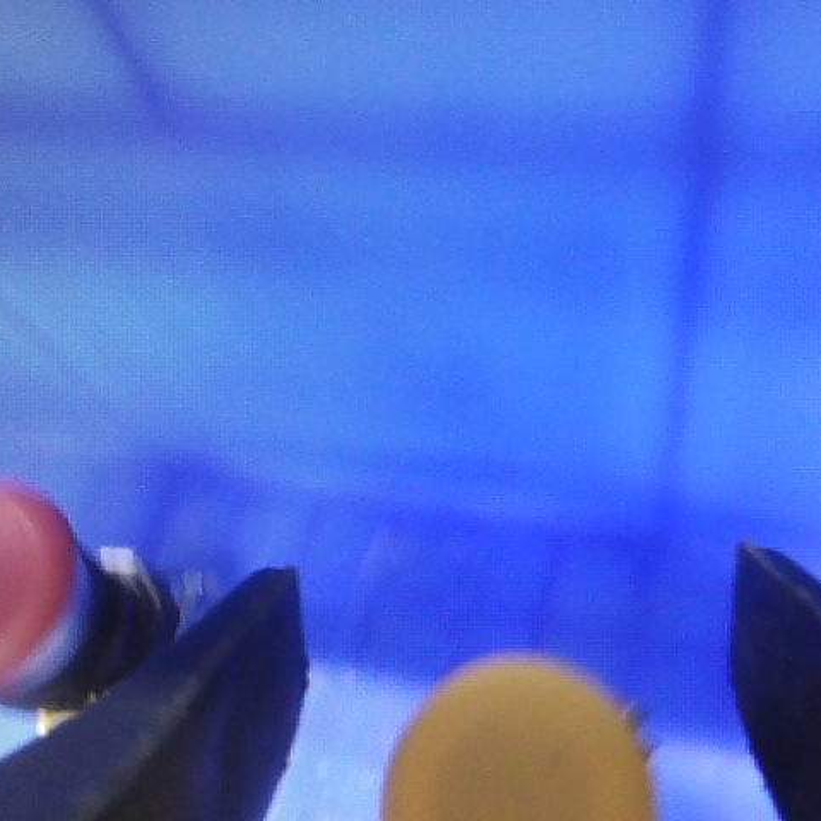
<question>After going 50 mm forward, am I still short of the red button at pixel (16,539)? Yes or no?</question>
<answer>no</answer>
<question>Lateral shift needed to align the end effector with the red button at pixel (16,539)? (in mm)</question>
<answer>left: 85</answer>
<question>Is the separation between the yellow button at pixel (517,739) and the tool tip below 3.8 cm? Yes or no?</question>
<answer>yes</answer>
